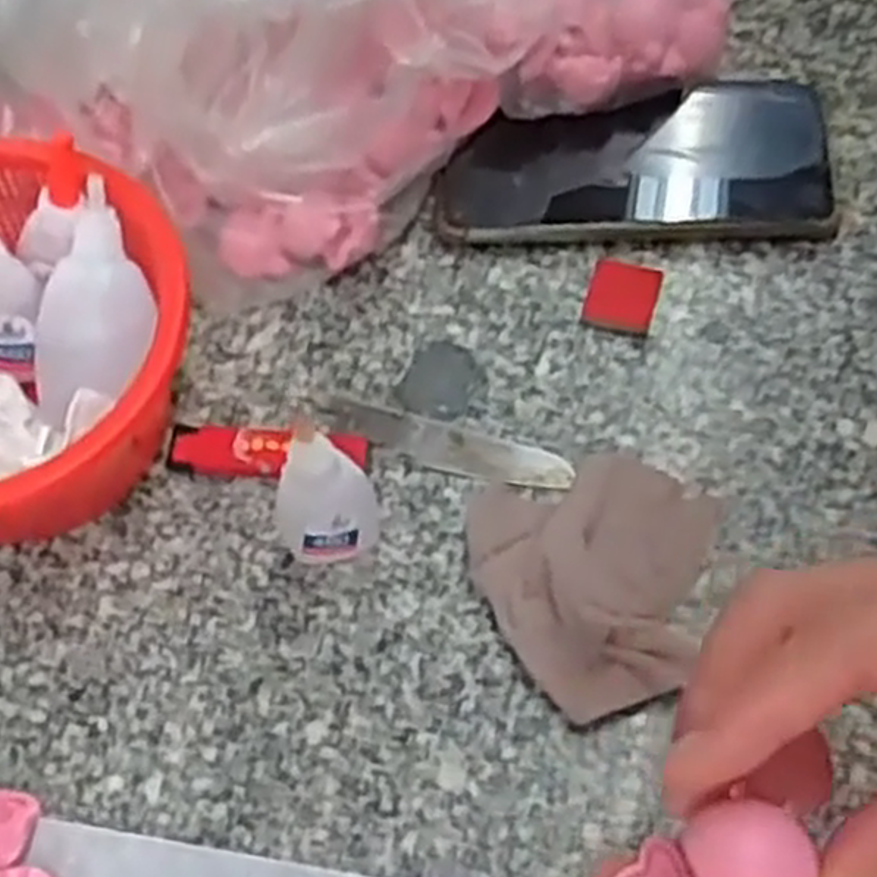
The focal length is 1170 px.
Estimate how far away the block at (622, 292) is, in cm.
46.8
